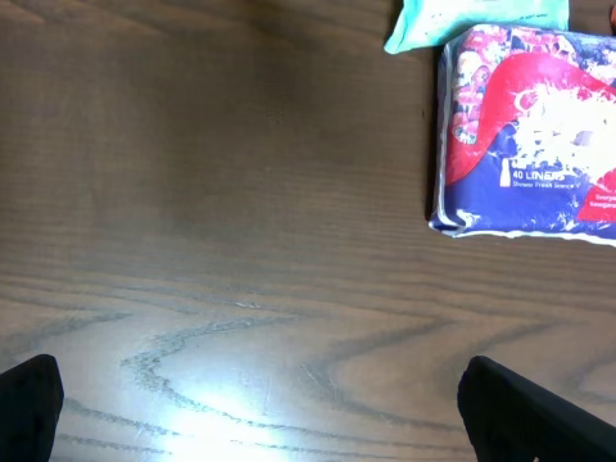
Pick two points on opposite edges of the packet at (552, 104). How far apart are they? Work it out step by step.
True size ≈ 12.0 cm
Endpoints: (544, 237), (557, 32)
Size in pixels = √((557 − 544)² + (237 − 32)²) = 205 px
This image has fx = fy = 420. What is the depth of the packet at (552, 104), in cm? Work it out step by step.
Depth = focal length × true size / size in pixels = 420 × 12.0 / 205 = 24.6 cm
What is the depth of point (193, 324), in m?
0.271
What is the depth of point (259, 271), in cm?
27.6
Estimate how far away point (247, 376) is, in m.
0.275
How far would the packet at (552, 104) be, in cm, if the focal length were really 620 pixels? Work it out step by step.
Depth = focal length × true size / size in pixels = 620 × 12.0 / 205 = 36.3 cm
